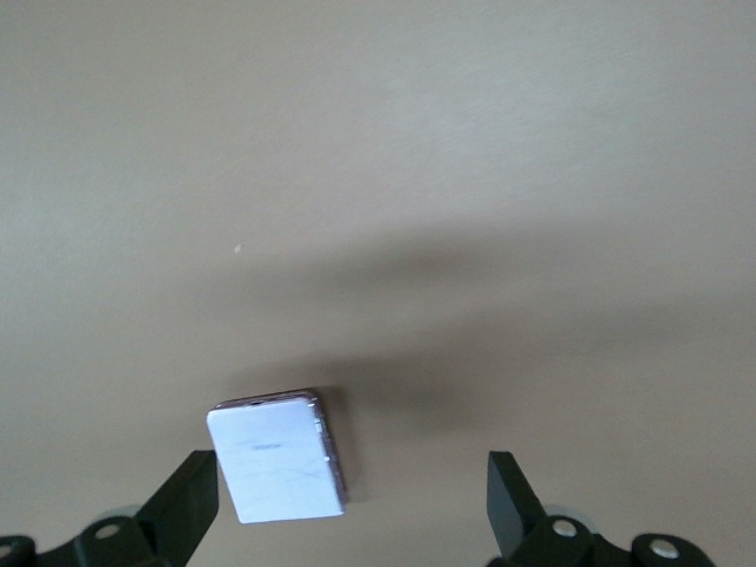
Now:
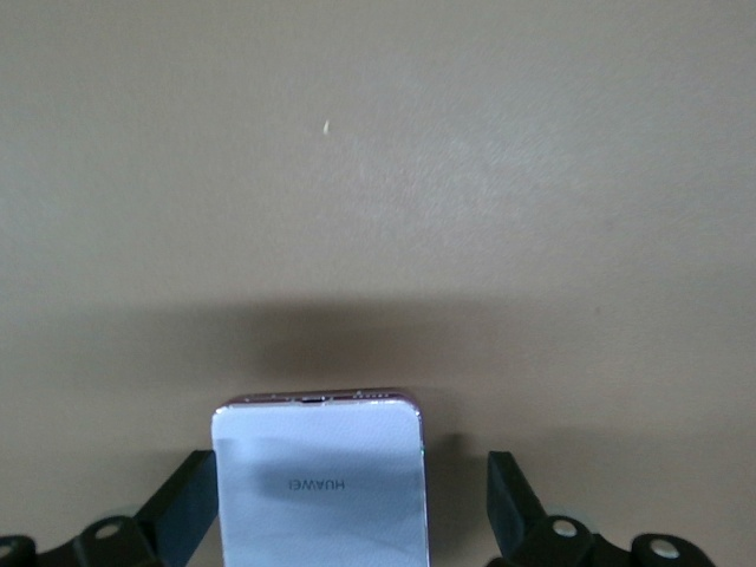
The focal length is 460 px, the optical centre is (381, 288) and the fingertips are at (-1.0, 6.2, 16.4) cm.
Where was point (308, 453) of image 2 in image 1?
[259, 430]
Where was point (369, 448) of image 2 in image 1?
[289, 425]
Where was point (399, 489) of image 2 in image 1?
[309, 445]
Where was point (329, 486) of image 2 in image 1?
[273, 447]
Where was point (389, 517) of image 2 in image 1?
[307, 460]
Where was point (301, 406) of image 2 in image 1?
[251, 407]
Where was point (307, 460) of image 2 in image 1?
[259, 434]
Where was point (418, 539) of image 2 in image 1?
[324, 470]
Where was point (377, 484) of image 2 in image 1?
[297, 444]
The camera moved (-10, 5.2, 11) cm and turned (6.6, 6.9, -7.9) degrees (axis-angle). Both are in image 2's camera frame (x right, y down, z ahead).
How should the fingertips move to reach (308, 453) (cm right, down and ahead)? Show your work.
Same point in image 1: (259, 430)
Lens distortion: small
Without the rotation = (259, 430) rotated by (-6.6, -6.9, 7.9) degrees = (167, 474)
Disparity in x = 167 - 308 = -141 px
Pixels from centre = 167 - 381 = -214 px
Depth = (focal length · move right - pixels from centre · move ahead) / disparity = (460 · (-10) - (-214) · 11) / (-141) = (-4600 - (-2354)) / (-141) = -2246 / (-141) = 15.9 cm
Right of the camera = (x - centre x) · depth / focal length = (308 - 381) · 15.9 / 460 = -2.5 cm
Down from the camera = (y - centre y) · depth / focal length = (453 - 288) · 15.9 / 460 = 5.7 cm
Offset = (right, down, depth) - fingertips = (-2.5, 5.7, 15.9) - (-1.0, 6.2, 16.4) = (-1.5, -0.5, -0.5) cm
Between the fingers? yes
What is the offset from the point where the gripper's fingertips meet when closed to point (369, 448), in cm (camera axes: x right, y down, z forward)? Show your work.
Same point in image 1: (289, 425)
Lens distortion: small
Without the rotation = (289, 425) rotated by (-6.6, -6.9, 7.9) degrees = (201, 472)
Disparity in x = 201 - 369 = -168 px
Pixels from centre = 201 - 381 = -180 px
Depth = (focal length · move right - pixels from centre · move ahead) / disparity = (460 · (-10) - (-180) · 11) / (-168) = (-4600 - (-1980)) / (-168) = -2620 / (-168) = 15.6 cm
Right of the camera = (x - centre x) · depth / focal length = (369 - 381) · 15.6 / 460 = -0.4 cm
Down from the camera = (y - centre y) · depth / focal length = (448 - 288) · 15.6 / 460 = 5.4 cm
Offset = (right, down, depth) - fingertips = (-0.4, 5.4, 15.6) - (-1.0, 6.2, 16.4) = (0.6, -0.8, -0.8) cm
Between the fingers? yes
